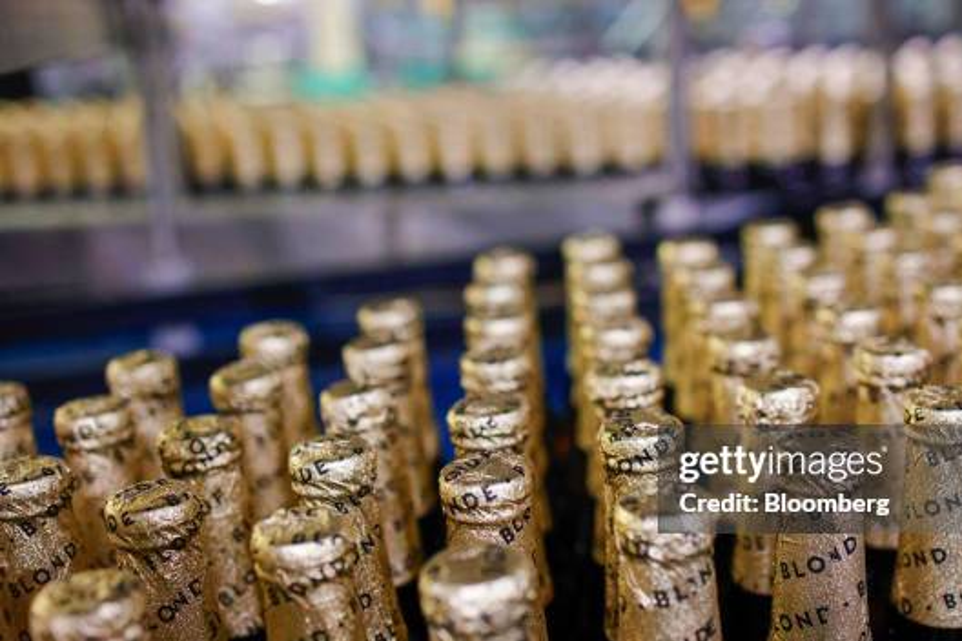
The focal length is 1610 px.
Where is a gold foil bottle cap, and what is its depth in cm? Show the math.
Location: (478, 587)
Opposite edges: (419, 590), (536, 583)
Apparent size = sqrt((536 - 419)^2 + (590 - 583)^2) = 117 px
Real size ≈ 3.0 cm
Distance = focal length * real size / apparent size = 1610 * 3.0 / 117 = 41.3 cm
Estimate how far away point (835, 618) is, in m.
0.50
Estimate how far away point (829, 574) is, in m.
0.49
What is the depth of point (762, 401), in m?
0.53
